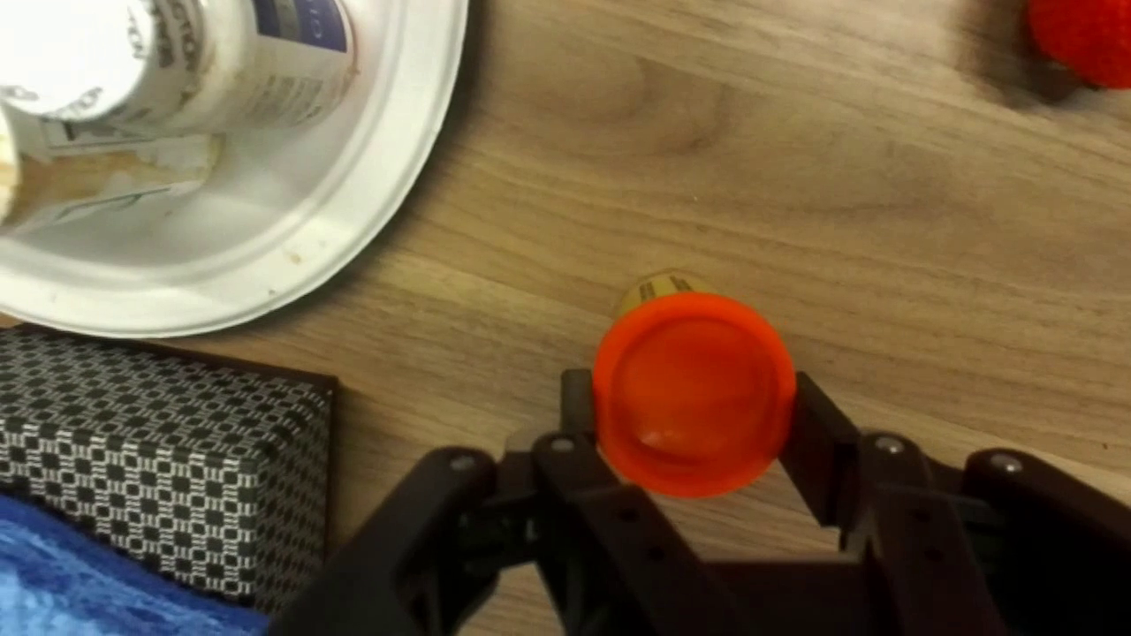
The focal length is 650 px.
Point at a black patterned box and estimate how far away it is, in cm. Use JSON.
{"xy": [166, 440], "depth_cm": 16.7}
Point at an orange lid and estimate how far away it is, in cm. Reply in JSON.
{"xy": [693, 367], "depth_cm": 15.3}
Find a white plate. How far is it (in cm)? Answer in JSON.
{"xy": [163, 272], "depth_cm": 19.7}
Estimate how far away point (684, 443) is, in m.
0.159
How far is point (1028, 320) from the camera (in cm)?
20.0
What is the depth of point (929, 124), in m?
0.185
